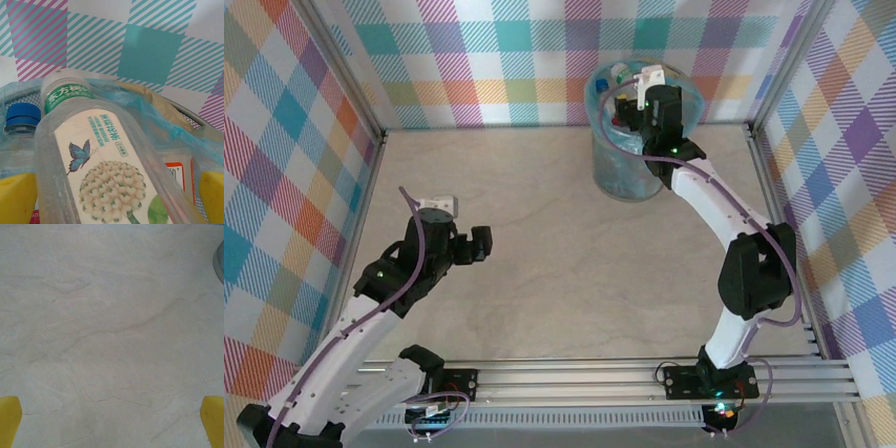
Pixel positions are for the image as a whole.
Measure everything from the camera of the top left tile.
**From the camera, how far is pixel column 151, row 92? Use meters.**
0.23 meters

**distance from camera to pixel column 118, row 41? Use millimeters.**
284 millimeters

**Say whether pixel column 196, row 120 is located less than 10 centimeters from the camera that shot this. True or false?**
False

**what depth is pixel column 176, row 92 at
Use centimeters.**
33 centimeters

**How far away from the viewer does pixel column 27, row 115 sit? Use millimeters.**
172 millimeters

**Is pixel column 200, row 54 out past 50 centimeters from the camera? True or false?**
False

